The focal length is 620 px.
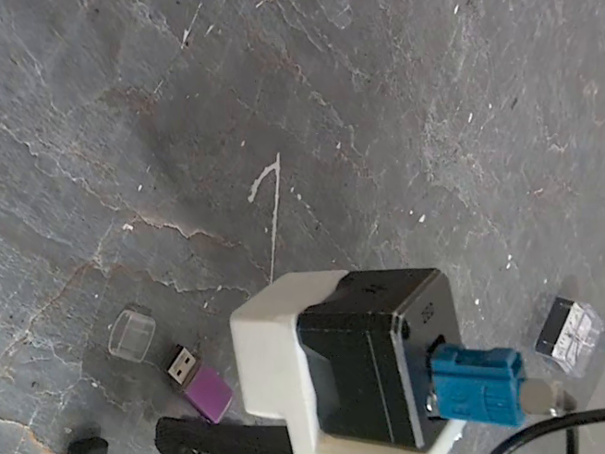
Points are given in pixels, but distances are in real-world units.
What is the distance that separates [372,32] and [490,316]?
0.308 meters

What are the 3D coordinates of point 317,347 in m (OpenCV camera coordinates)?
(0.002, 0.025, 0.142)

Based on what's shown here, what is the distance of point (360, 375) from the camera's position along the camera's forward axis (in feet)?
0.459

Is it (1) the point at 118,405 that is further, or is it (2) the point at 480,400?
(1) the point at 118,405

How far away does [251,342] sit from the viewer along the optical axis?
0.487 feet

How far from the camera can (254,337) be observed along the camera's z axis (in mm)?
148

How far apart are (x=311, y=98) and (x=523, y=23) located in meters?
0.224

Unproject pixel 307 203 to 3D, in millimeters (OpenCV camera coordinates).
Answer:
(-1, -10, 311)

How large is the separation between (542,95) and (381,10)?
0.788 feet

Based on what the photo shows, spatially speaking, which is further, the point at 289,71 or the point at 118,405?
the point at 289,71

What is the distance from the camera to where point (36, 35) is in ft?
0.575

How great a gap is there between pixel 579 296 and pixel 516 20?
40.1 cm

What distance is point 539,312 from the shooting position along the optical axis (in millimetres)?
666

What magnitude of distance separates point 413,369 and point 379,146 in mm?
224

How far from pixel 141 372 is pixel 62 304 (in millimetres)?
53

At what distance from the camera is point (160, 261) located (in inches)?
9.42

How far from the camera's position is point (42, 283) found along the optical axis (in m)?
0.196

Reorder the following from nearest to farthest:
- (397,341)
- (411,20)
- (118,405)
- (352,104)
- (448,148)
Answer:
(397,341) < (118,405) < (352,104) < (411,20) < (448,148)

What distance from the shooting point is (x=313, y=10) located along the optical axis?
28.0 centimetres

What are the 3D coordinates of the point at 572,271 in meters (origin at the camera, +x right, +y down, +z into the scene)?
(0.259, 0.044, 0.716)

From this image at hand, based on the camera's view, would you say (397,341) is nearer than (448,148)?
Yes

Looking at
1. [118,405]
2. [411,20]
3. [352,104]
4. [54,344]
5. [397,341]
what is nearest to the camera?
[397,341]

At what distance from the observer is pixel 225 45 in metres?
0.242
